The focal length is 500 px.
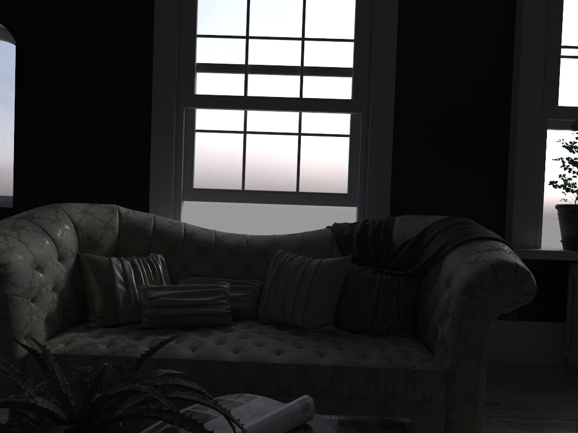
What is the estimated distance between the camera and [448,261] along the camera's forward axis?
104 inches

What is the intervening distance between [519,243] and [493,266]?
172 cm

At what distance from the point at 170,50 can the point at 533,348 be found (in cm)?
364

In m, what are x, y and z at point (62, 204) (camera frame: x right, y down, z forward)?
(-1.38, -0.13, 3.06)

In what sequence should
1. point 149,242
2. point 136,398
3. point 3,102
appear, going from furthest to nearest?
point 3,102 → point 149,242 → point 136,398

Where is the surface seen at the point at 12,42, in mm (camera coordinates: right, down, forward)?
(-2352, -1569, 4251)

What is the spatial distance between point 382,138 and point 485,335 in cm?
191

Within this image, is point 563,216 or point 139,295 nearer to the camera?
point 139,295

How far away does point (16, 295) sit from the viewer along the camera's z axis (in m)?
2.38

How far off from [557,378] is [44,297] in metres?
3.43

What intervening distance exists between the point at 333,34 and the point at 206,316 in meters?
2.36

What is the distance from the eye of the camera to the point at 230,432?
3.44 feet

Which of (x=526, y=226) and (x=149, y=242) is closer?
(x=149, y=242)

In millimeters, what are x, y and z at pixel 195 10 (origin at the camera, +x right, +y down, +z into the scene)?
(-717, -1646, 3818)

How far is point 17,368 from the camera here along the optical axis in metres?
2.37

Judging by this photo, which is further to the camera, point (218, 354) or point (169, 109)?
point (169, 109)

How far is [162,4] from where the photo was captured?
12.4ft

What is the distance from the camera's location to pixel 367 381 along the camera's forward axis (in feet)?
7.59

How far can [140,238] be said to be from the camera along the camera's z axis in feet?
10.6

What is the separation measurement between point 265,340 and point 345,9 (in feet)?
8.59

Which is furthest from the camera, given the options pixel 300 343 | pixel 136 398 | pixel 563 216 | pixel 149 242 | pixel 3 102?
pixel 3 102

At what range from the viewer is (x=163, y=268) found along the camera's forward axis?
124 inches

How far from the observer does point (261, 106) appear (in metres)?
3.83
